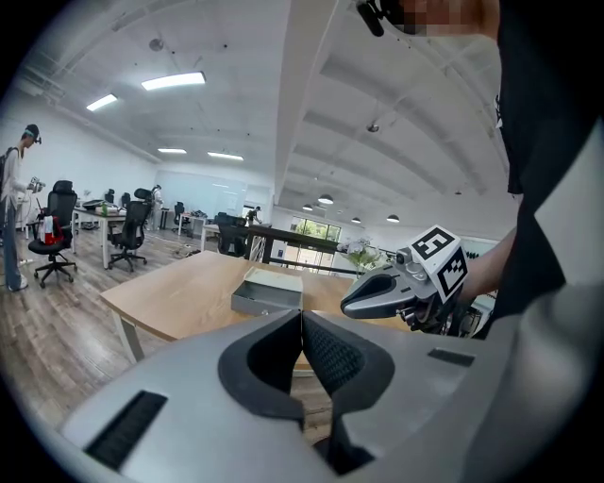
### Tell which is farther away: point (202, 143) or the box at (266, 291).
Point (202, 143).

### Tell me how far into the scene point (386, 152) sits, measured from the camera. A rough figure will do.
3.2m.

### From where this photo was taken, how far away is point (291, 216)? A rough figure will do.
6.7m.

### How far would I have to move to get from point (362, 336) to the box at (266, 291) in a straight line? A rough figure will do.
0.5m.

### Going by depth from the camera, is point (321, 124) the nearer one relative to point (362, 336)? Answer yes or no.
No.

